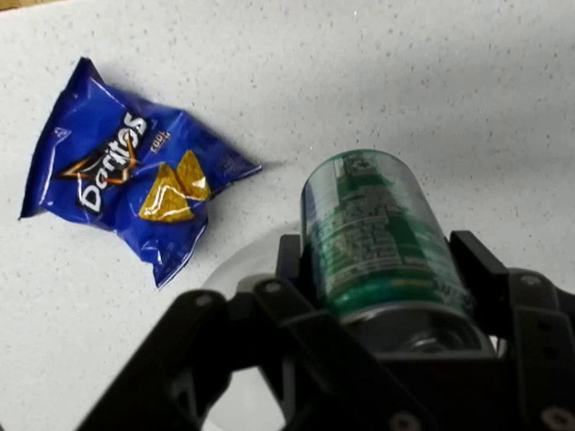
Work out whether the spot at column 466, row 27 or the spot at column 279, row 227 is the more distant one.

The spot at column 279, row 227

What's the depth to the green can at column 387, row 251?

13.1 centimeters

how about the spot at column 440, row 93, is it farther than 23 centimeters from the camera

Yes

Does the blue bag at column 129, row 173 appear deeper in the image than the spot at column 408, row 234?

Yes

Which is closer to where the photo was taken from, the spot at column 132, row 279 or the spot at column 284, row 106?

The spot at column 284, row 106

